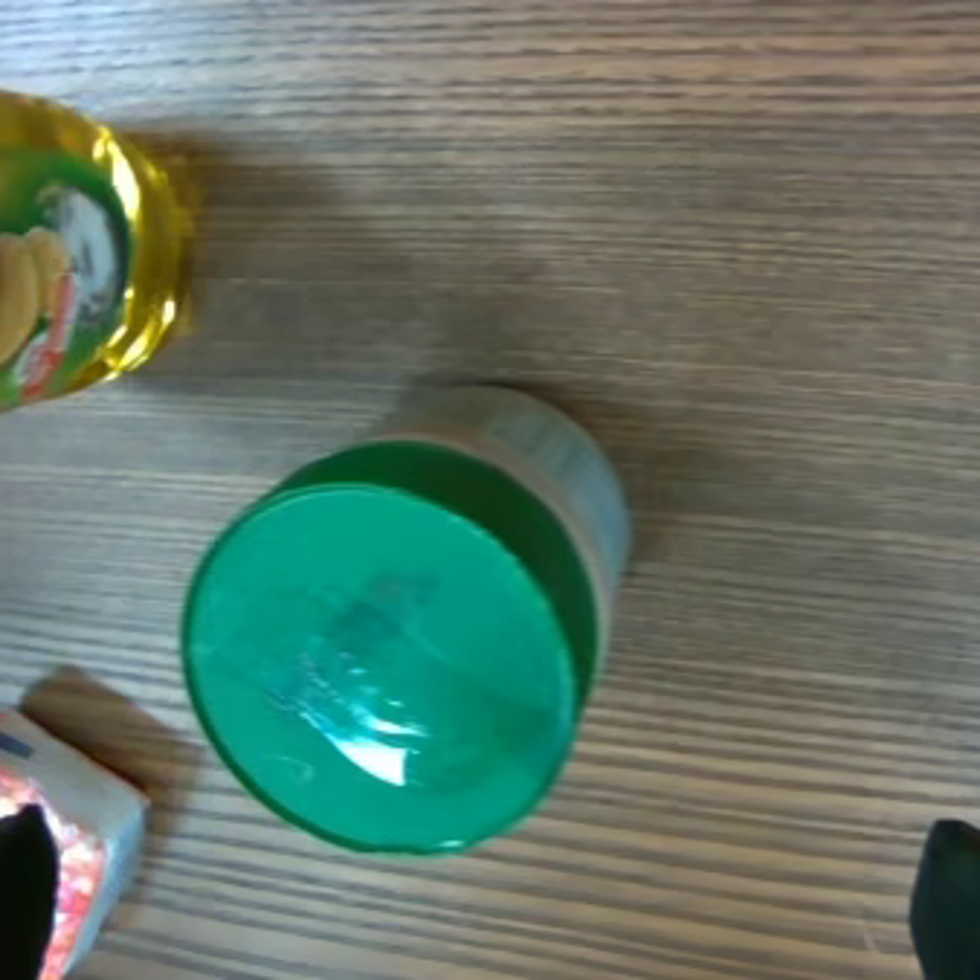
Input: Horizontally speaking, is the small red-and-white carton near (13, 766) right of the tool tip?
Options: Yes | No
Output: No
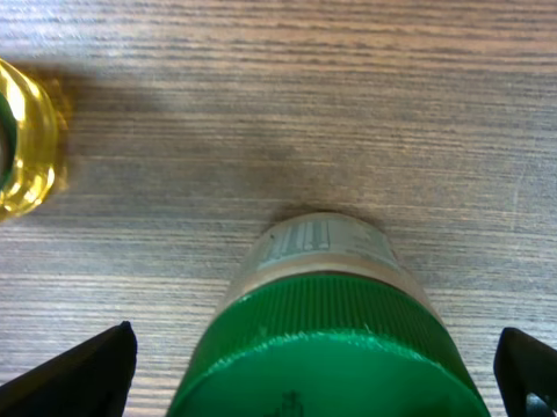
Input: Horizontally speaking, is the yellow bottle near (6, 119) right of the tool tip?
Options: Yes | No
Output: No
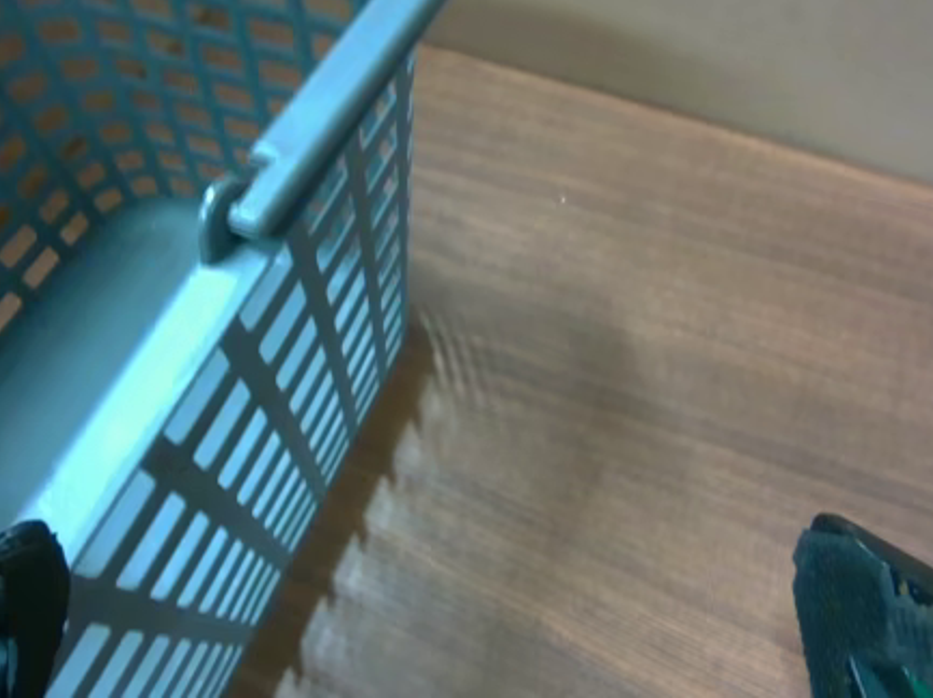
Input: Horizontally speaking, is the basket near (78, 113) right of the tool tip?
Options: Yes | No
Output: No
